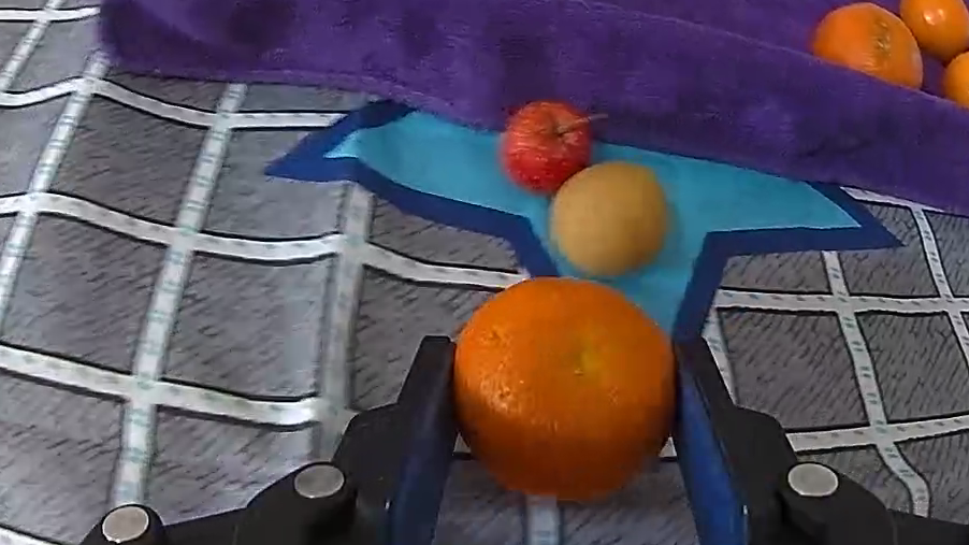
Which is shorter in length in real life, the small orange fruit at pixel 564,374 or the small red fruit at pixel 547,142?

small red fruit

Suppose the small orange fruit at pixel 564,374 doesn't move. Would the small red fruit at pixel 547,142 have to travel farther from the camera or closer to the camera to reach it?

closer

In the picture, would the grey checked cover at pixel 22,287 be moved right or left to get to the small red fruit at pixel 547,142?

right

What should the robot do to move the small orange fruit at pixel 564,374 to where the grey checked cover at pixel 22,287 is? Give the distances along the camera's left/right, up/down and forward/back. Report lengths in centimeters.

12.2 left, 0.7 up, 0.9 forward

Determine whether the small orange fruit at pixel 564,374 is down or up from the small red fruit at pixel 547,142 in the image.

down

